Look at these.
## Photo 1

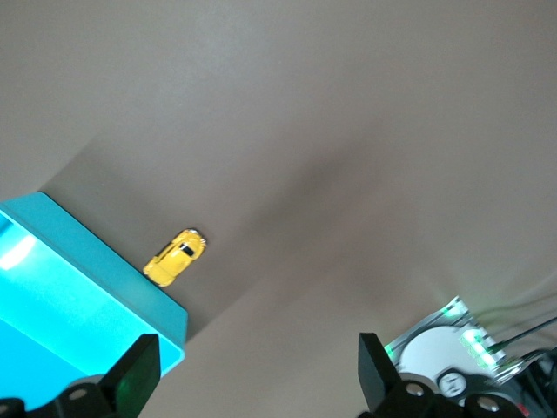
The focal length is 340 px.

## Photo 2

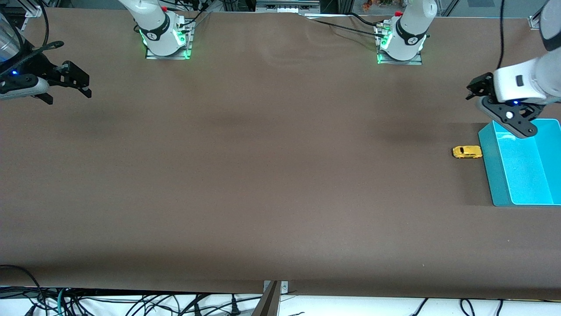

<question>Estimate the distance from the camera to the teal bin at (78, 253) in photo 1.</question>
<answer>About 0.454 meters</answer>
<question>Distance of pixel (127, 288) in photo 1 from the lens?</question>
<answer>About 0.489 meters</answer>
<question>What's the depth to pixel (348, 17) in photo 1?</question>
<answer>About 0.462 meters</answer>
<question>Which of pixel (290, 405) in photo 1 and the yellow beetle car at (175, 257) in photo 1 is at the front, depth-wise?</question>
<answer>The yellow beetle car at (175, 257) in photo 1</answer>
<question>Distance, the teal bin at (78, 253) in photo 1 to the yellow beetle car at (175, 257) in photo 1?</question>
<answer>About 0.130 meters</answer>
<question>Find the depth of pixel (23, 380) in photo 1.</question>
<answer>About 0.551 meters</answer>
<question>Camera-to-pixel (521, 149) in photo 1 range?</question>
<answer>About 0.554 meters</answer>
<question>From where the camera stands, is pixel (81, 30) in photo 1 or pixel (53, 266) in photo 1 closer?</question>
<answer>Pixel (81, 30) in photo 1</answer>
